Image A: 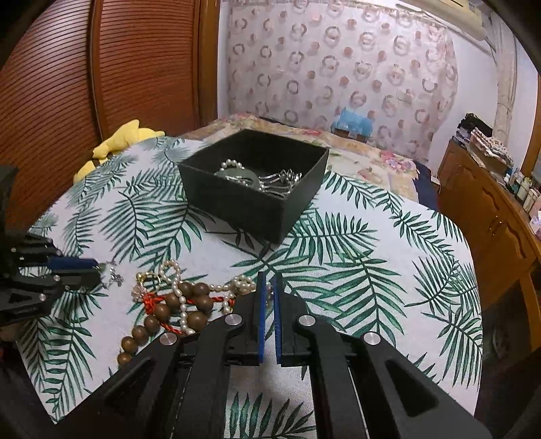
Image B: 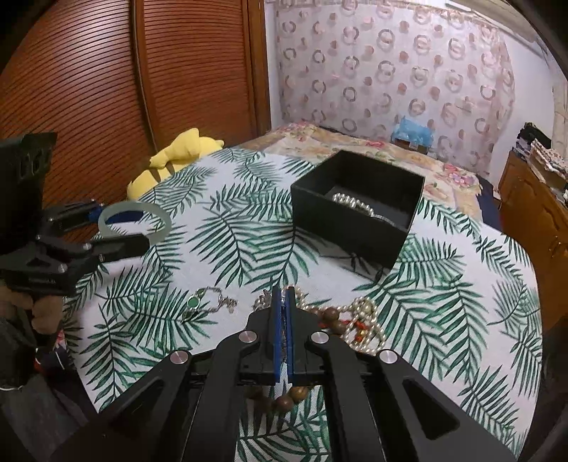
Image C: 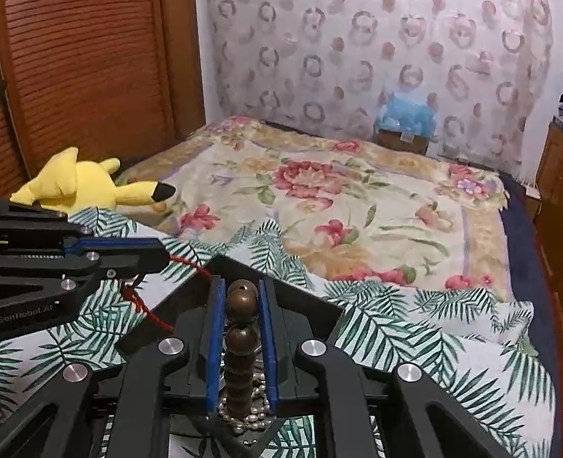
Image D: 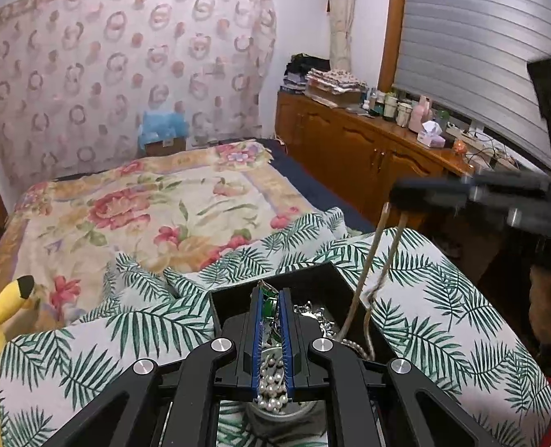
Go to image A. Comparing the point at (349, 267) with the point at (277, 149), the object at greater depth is the point at (277, 149).
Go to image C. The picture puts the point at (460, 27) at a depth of 129.2 centimetres.
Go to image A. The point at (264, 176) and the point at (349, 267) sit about 16.9 centimetres from each other.
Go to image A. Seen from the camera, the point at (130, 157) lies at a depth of 34.4 centimetres.
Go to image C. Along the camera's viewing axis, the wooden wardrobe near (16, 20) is 49.3 centimetres out.
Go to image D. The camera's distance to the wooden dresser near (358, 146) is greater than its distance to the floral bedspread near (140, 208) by 57.1 centimetres.
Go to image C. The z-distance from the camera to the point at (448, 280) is 69.8 centimetres.
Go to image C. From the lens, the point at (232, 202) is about 95.5 centimetres away.
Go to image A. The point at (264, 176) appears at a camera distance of 28.5 centimetres.
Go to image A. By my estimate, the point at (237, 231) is 21.2 centimetres from the camera.
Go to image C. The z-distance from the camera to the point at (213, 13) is 180.5 centimetres.
